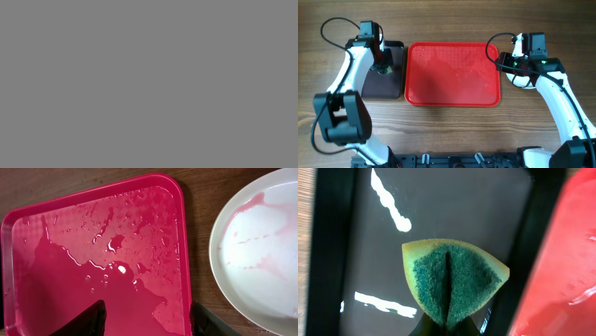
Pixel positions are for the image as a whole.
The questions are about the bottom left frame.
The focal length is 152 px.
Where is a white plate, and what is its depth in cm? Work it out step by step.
Location: (261, 256)
Edges: (253, 181), (253, 322)
Size in pixels = 322 - 181 = 141 px
Real size ≈ 17.1 cm
Depth = focal length · real size / size in pixels = 152 · 17.1 / 141 = 18.4 cm
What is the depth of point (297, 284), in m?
0.179
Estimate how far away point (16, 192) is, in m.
0.349
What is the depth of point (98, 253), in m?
0.270
